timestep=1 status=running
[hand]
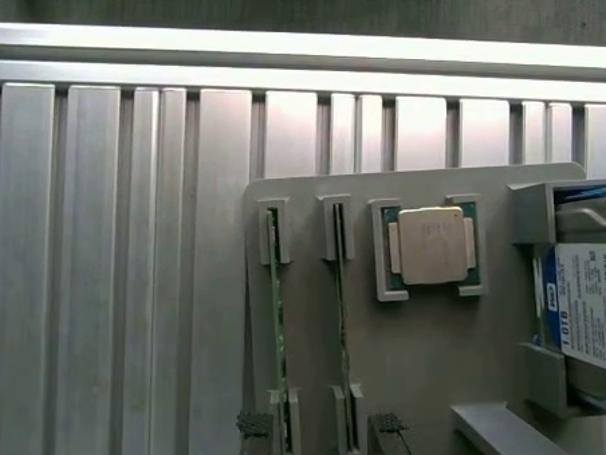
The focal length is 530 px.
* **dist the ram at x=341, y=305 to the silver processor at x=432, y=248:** 61 mm.
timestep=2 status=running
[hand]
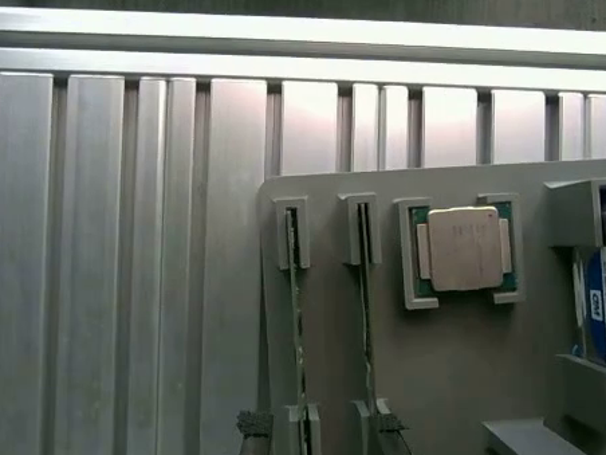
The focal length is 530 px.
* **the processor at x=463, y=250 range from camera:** 277 mm.
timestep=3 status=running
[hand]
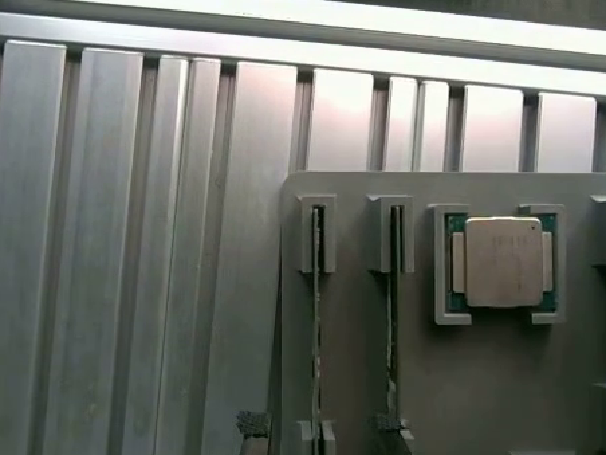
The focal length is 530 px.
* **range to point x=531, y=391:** 266 mm.
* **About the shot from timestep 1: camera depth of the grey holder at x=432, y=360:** 313 mm.
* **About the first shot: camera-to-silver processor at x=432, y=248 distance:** 302 mm.
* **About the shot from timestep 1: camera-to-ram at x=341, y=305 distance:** 297 mm.
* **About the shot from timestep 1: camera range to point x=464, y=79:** 328 mm.
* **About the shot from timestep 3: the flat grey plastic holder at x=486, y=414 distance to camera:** 264 mm.
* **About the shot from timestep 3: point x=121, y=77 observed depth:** 267 mm.
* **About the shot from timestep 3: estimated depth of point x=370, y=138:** 276 mm.
